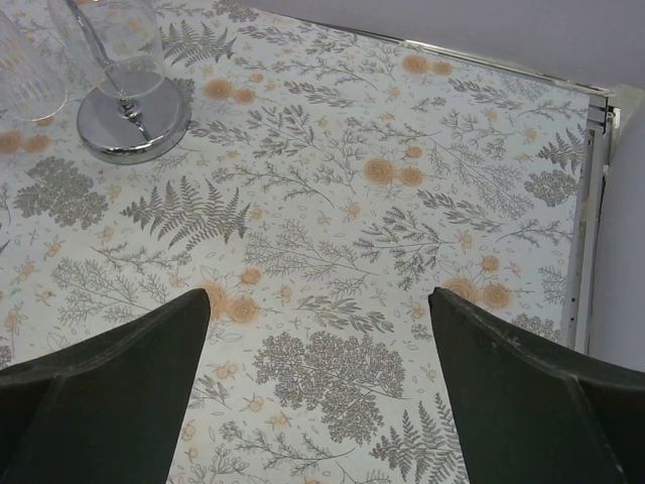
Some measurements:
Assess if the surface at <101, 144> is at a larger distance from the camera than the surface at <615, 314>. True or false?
true
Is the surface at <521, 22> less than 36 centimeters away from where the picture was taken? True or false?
false
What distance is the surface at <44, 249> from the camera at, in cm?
45.8
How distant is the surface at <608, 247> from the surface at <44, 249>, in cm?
66.8
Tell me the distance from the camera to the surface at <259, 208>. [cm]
48.2
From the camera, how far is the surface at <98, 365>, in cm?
7.8
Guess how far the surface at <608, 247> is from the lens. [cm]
47.1
